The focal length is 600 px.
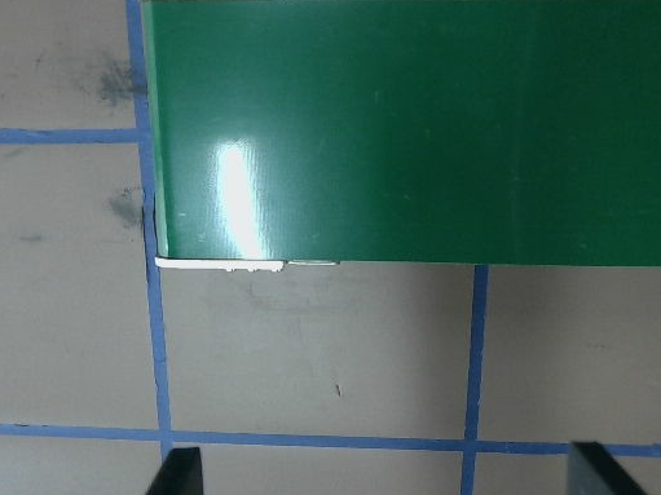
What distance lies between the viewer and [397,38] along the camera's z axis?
33.3 centimetres

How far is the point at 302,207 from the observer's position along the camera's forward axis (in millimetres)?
359

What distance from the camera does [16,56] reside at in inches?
16.37

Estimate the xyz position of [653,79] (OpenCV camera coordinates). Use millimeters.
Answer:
(181, -94, 331)

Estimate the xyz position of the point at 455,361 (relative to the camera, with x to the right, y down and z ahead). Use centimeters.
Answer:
(9.4, 8.6, 45.1)

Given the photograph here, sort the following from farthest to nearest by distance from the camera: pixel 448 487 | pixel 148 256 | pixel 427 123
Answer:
pixel 448 487, pixel 148 256, pixel 427 123

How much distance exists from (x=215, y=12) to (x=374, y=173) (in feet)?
0.419

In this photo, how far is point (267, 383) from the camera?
1.528 ft

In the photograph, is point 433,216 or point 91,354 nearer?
point 433,216

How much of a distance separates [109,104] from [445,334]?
29.3cm

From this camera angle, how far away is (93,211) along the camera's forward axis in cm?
44.0

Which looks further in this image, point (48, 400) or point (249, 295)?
point (48, 400)

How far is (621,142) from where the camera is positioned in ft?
1.116

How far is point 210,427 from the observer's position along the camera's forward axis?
0.479 meters

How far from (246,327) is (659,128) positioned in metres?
0.305

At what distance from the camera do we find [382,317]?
446 mm

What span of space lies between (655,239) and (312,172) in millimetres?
206

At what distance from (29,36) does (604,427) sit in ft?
1.662

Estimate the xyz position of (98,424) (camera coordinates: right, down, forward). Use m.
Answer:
(-0.186, 0.143, 0.485)

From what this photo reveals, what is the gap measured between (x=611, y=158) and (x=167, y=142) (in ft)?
0.850

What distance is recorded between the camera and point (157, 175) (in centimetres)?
36.1

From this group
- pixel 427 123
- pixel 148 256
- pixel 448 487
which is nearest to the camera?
pixel 427 123

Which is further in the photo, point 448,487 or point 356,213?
point 448,487
